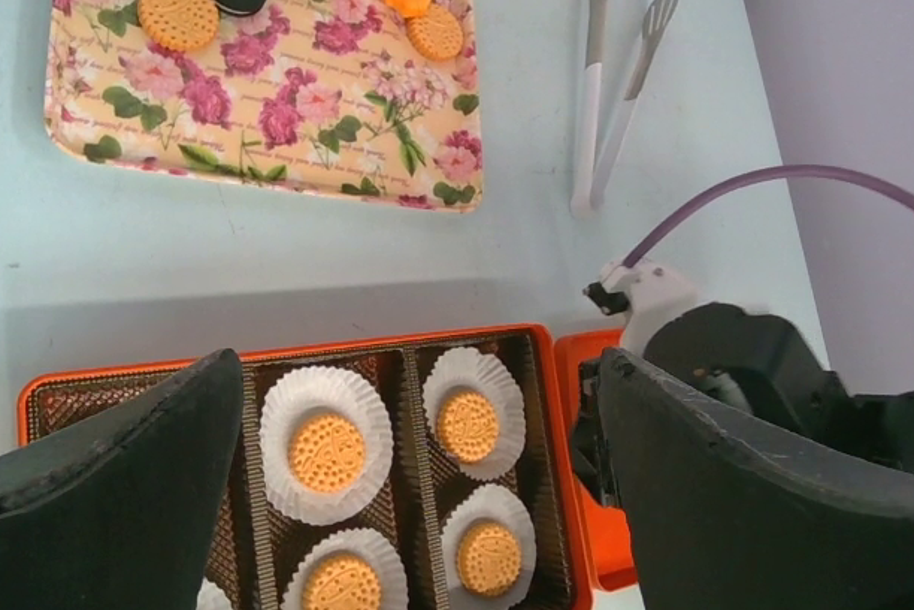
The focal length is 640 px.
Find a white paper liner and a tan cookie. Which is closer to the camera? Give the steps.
White paper liner: pixel (359, 541), depth ≈ 40.1 cm
Tan cookie: pixel (490, 546), depth ≈ 44.2 cm
Comparison: 40.1 < 44.2
Closer: white paper liner
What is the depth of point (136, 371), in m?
0.318
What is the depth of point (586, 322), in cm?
54.8
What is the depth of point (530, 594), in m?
0.452
